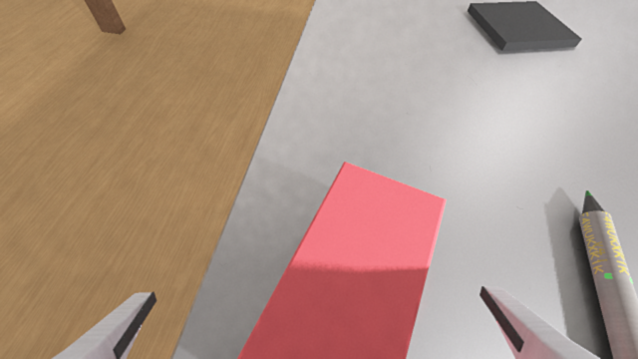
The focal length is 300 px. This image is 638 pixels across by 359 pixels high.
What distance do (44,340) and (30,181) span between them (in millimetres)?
644

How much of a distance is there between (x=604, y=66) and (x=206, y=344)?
1.255 ft

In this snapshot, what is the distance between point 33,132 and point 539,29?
179.5cm

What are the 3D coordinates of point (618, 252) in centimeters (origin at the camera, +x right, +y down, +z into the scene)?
(15.1, 3.7, 15.0)

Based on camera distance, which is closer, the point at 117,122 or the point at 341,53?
the point at 341,53

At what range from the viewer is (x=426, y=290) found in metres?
0.149

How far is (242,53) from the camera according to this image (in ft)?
5.645

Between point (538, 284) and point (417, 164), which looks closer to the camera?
point (538, 284)

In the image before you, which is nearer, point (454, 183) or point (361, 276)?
point (361, 276)

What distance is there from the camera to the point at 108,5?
1.673 metres

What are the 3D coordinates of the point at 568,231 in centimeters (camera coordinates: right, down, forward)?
(14.3, 3.0, 17.1)

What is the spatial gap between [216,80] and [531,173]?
5.300 feet

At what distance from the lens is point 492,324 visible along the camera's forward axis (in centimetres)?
14.1

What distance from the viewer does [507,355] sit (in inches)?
5.27

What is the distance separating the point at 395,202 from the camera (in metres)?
0.130

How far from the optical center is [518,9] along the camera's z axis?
0.314 metres

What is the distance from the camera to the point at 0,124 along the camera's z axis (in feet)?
4.383
